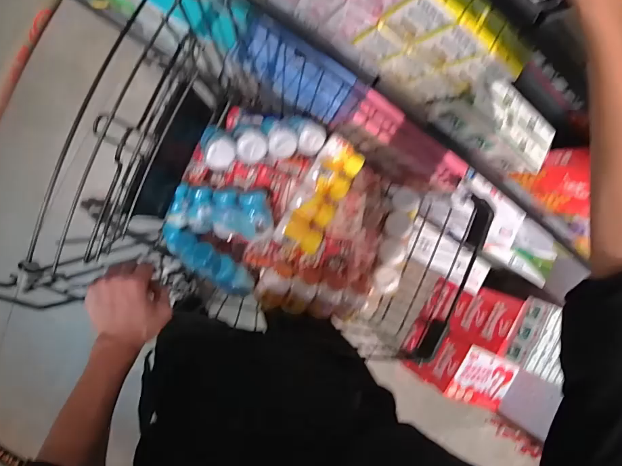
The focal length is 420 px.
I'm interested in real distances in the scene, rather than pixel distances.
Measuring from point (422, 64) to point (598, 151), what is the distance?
1.029 feet

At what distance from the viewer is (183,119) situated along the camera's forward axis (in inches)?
24.13

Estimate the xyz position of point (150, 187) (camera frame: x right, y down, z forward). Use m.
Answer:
(-0.250, -0.064, 0.610)

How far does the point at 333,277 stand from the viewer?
759 millimetres

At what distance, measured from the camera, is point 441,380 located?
1.18 metres

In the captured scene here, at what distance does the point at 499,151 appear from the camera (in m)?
0.60

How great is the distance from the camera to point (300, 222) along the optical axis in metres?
0.71

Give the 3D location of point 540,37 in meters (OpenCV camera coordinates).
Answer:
(0.200, -0.172, 0.298)

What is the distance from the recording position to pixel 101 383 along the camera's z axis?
15.32 inches

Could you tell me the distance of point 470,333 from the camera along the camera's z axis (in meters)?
1.18

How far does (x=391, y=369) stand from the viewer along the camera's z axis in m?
1.40

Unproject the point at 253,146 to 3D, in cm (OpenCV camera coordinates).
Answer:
(-10.0, -14.3, 69.0)

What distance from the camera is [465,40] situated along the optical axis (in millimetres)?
404

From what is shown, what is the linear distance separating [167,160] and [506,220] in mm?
773
